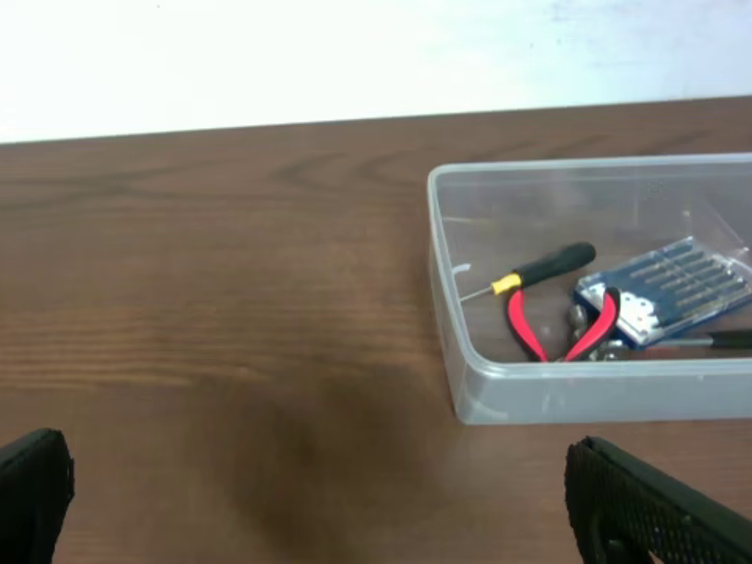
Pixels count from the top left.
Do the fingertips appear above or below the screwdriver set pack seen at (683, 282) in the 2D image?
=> Below
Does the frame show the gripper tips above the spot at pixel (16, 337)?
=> No
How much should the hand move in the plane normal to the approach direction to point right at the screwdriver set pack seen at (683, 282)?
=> Right: 30.4 cm, down: 11.3 cm
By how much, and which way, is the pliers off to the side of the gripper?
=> Right: 20.5 cm
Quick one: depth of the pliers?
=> 36.9 cm
